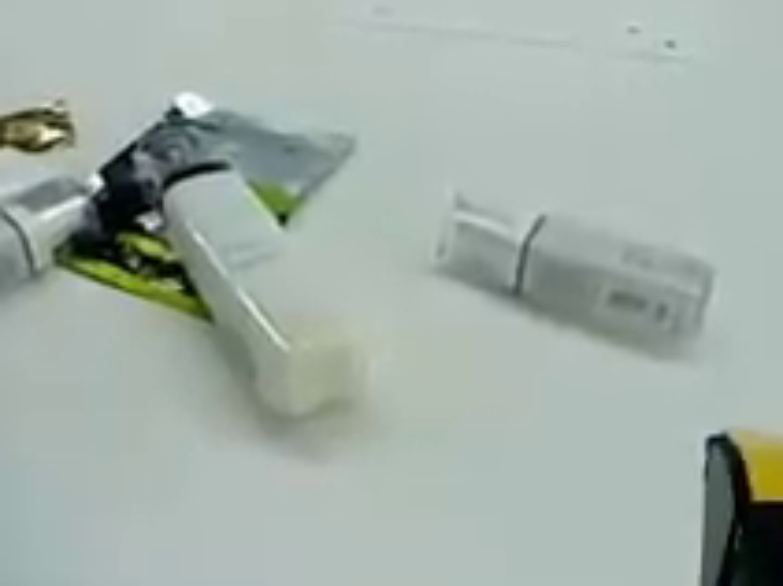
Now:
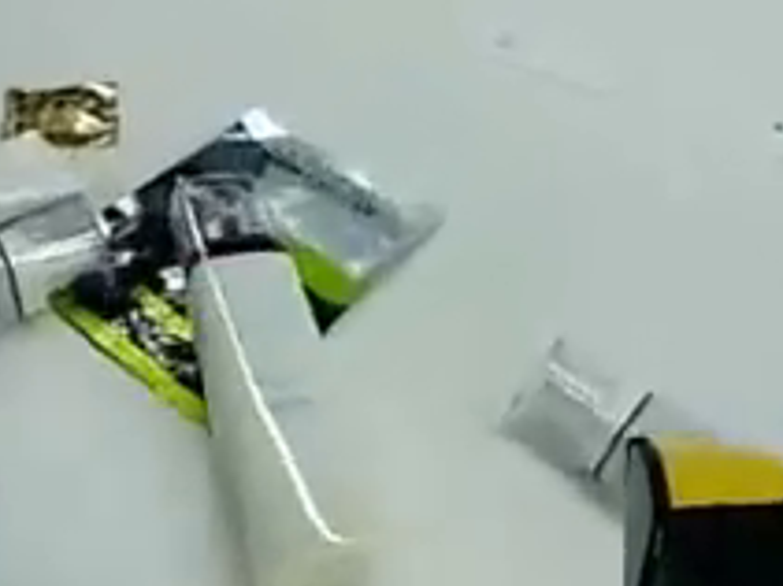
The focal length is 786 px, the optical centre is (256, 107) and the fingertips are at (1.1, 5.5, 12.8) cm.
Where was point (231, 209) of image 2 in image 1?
[182, 154]
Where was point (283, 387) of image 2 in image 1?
[249, 249]
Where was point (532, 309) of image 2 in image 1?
[440, 186]
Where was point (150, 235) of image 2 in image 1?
[121, 198]
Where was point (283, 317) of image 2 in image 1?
[242, 212]
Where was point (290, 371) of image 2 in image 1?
[254, 242]
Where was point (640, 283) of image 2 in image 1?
[530, 157]
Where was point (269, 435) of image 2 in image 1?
[238, 292]
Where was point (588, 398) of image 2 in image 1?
[498, 231]
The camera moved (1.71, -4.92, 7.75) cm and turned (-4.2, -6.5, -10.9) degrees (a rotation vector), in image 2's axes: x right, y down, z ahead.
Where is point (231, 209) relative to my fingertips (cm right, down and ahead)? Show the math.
Match in image 1: (182, 154)
Lens distortion: small
Corrected for the turn = (182, 154) rotated by (4.2, 6.5, 10.9) degrees = (269, 90)
Disparity in y = 90 - 209 = -119 px
Pixels from centre = 90 - 107 = -17 px
Depth = (focal length * move down - pixels from centre * move ahead) / disparity = (786 * (-4.92) - (-17) * 7.75) / (-119) = (-3867.12 - (-131.75)) / (-119) = -3735.37 / (-119) = 31.4 cm
Right of the camera = (x - centre x) * depth / focal length = (231 - 256) * 31.4 / 786 = -1.0 cm
Down from the camera = (y - centre y) * depth / focal length = (209 - 107) * 31.4 / 786 = 4.1 cm
From the fingertips = (right, down, depth) - fingertips = (-1.0, 4.1, 31.4) - (1.1, 5.5, 12.8) = (-2.1, -1.4, 18.6) cm
Between the fingers? no
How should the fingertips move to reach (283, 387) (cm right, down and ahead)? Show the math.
Match in image 1: (249, 249)
Lens distortion: small
Corrected for the turn = (249, 249) rotated by (4.2, 6.5, 10.9) degrees = (316, 195)
Disparity in y = 195 - 387 = -192 px
Pixels from centre = 195 - 107 = 88 px
Depth = (focal length * move down - pixels from centre * move ahead) / disparity = (786 * (-4.92) - 88 * 7.75) / (-192) = (-3867.12 - 682) / (-192) = -4549.12 / (-192) = 23.7 cm
Right of the camera: about 0.9 cm
Down from the camera: about 8.9 cm
From the fingertips = (right, down, depth) - fingertips = (0.9, 8.9, 23.7) - (1.1, 5.5, 12.8) = (-0.2, 3.4, 10.9) cm
Between the fingers? no
